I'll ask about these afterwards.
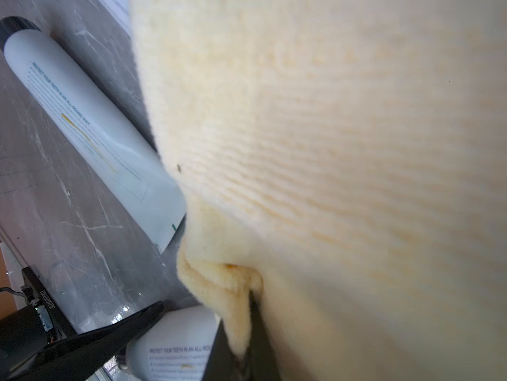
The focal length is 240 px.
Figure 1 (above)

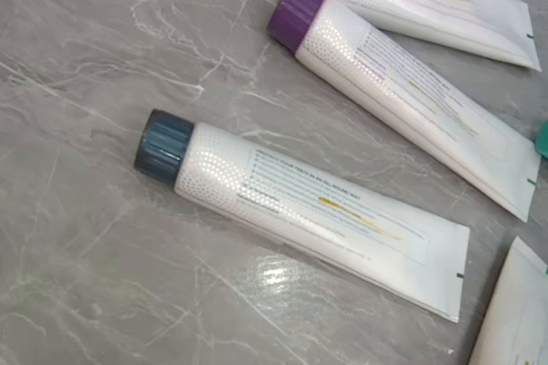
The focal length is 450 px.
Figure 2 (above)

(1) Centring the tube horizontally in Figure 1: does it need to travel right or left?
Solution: Right
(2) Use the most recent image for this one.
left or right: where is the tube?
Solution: Right
